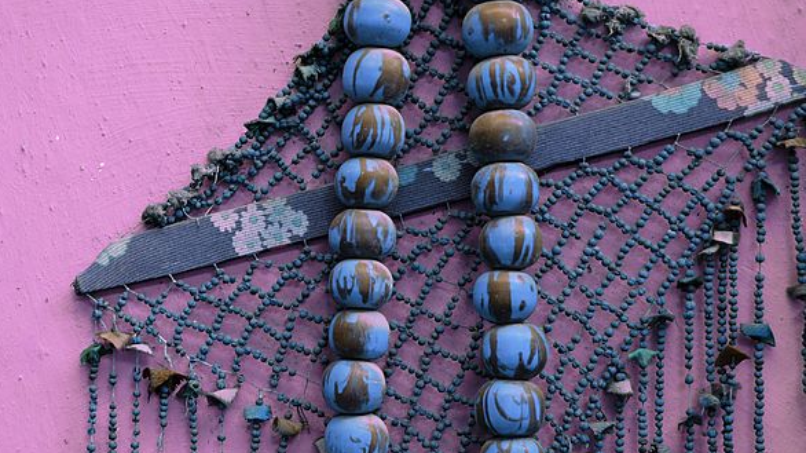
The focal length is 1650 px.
<question>what depth is the blue bead at <376, 76> at
[centimetres]</question>
<answer>approximately 87 cm</answer>
<question>At what distance from the camera does the spot at <414, 364> appear (centimetres)?</question>
<answer>approximately 91 cm</answer>
<question>How much distance separates the camera from the brown painted bead at <497, 29> (centimetres)?</question>
<answer>approximately 87 cm</answer>
<question>Work out how far the spot at <772, 379> is from the camera's viewpoint. [centimetres]</question>
<answer>approximately 90 cm</answer>
<question>Guess how far the spot at <36, 167> is from the lens. [centimetres]</question>
<answer>approximately 93 cm</answer>
<question>What is the depth value of the spot at <784, 225> (centimetres)?</question>
<answer>approximately 90 cm</answer>
